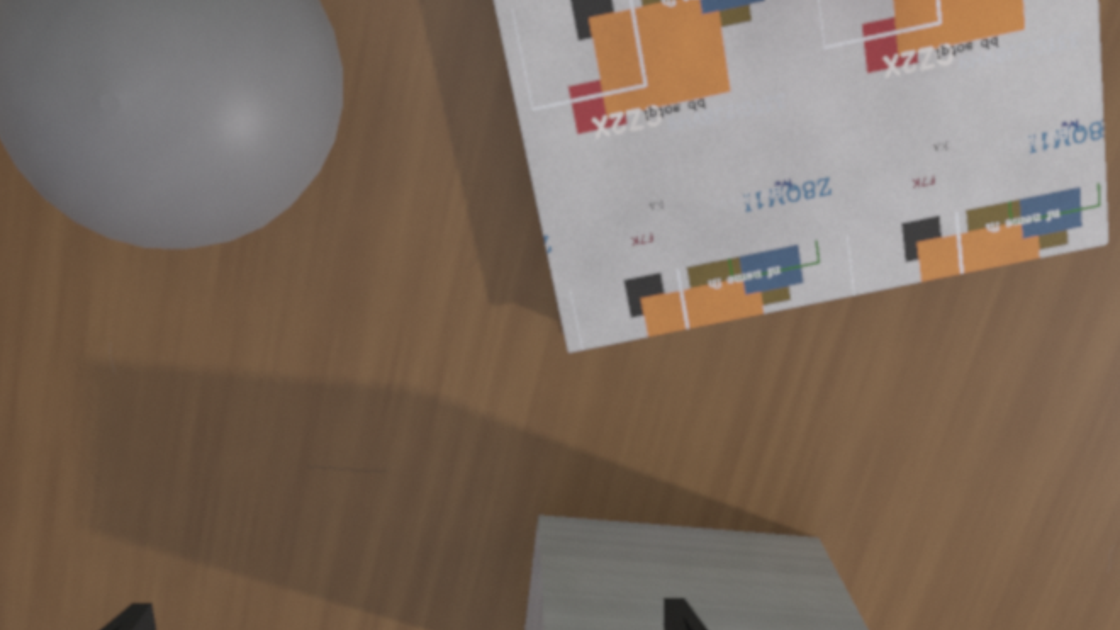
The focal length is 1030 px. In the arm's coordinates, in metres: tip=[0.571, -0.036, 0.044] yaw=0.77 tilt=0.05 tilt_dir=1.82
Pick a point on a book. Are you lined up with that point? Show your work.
Book: pixel (788, 97)
Where the gripper would land: (454, 322)
Error right in the image: about 0.078 m
Error up in the image: about 0.056 m
Image right, in the arm's axes = (cos(yaw), sin(yaw)) = (cos(0.77), sin(0.77)) = (0.718, 0.696)
Image up, in the arm's axes = (-sin(yaw), cos(yaw)) = (-0.696, 0.718)
Move = error right * image right + error up * image up = 0.078 * (0.718, 0.696) + 0.056 * (-0.696, 0.718) = (0.017, 0.094) m
New position = tip + move = (0.571, -0.036) + (0.017, 0.094) = (0.588, 0.058) m
Distance to move = sqrt(0.017^2 + 0.094^2) = 0.096 m
Lined up (within 0.02 m)? 0.096 >= 0.02, so no
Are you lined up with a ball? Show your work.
Ball: pixel (163, 75)
Where the gripper would land: (454, 322)
Error right in the image: about -0.043 m
Error up in the image: about 0.068 m
Image right, in the arm's axes = (cos(yaw), sin(yaw)) = (cos(0.77), sin(0.77)) = (0.718, 0.696)
Image up, in the arm's axes = (-sin(yaw), cos(yaw)) = (-0.696, 0.718)
Move = error right * image right + error up * image up = -0.043 * (0.718, 0.696) + 0.068 * (-0.696, 0.718) = (-0.078, 0.019) m
New position = tip + move = (0.571, -0.036) + (-0.078, 0.019) = (0.493, -0.017) m
Distance to move = sqrt((-0.078)^2 + 0.019^2) = 0.080 m
Lined up (within 0.02 m)? 0.080 >= 0.02, so no
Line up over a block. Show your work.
Block: pixel (727, 583)
Where the gripper would land: (454, 322)
Error right in the image: about 0.065 m
Error up in the image: about -0.061 m
Image right, in the arm's axes = (cos(yaw), sin(yaw)) = (cos(0.77), sin(0.77)) = (0.718, 0.696)
Image up, in the arm's axes = (-sin(yaw), cos(yaw)) = (-0.696, 0.718)
Move = error right * image right + error up * image up = 0.065 * (0.718, 0.696) + (-0.061) * (-0.696, 0.718) = (0.089, 0.001) m
New position = tip + move = (0.571, -0.036) + (0.089, 0.001) = (0.660, -0.035) m
Distance to move = sqrt(0.089^2 + 0.001^2) = 0.089 m
Lined up before moving (within 0.02 m)? 0.089 >= 0.02, so no
